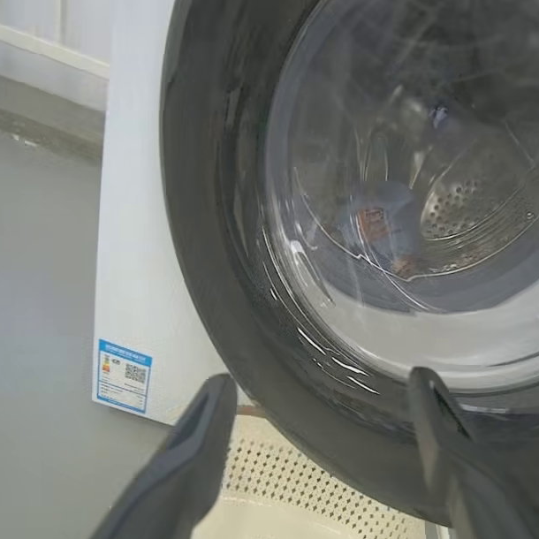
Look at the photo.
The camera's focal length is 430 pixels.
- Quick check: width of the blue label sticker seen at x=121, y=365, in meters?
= 0.066
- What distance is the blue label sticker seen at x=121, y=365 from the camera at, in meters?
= 0.523
